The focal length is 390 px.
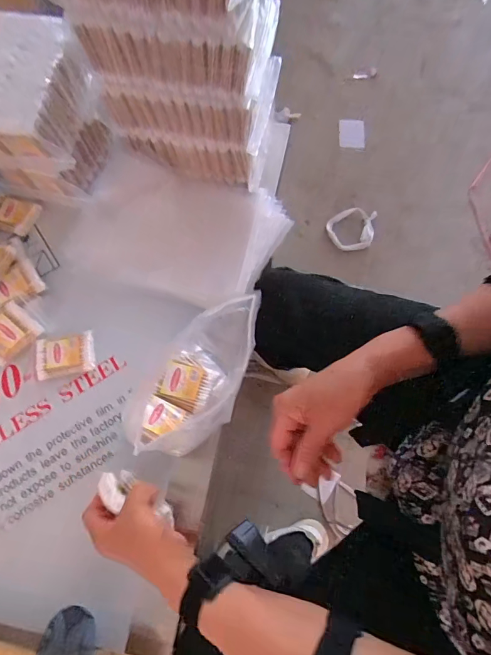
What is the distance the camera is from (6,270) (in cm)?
57.2

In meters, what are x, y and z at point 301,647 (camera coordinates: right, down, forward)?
(0.041, 0.230, 0.260)

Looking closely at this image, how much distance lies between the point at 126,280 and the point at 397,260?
0.796 meters

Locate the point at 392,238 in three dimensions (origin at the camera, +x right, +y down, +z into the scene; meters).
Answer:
(0.423, -0.251, 1.116)

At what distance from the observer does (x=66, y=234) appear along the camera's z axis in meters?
0.610

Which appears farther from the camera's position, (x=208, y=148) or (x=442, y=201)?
(x=442, y=201)

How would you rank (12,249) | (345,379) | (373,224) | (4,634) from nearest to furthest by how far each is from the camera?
(345,379), (4,634), (12,249), (373,224)

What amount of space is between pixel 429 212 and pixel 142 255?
90.4cm

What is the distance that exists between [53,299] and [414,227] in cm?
96.9

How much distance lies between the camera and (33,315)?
55.9 cm

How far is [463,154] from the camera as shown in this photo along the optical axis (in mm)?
1188

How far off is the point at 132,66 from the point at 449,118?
3.426 feet

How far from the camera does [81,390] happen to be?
21.15 inches

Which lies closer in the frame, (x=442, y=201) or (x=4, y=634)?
(x=4, y=634)

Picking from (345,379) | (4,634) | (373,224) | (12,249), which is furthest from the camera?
(373,224)

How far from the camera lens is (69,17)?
0.466 m

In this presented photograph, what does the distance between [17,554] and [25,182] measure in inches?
20.14

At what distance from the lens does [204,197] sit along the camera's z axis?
1.972 ft

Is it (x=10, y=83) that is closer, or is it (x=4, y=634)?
(x=4, y=634)

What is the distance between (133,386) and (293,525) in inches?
19.62

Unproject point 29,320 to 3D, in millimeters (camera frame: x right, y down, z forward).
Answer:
(-297, -6, 554)

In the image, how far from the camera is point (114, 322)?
55.9 centimetres

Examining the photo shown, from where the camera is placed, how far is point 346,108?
4.512 feet
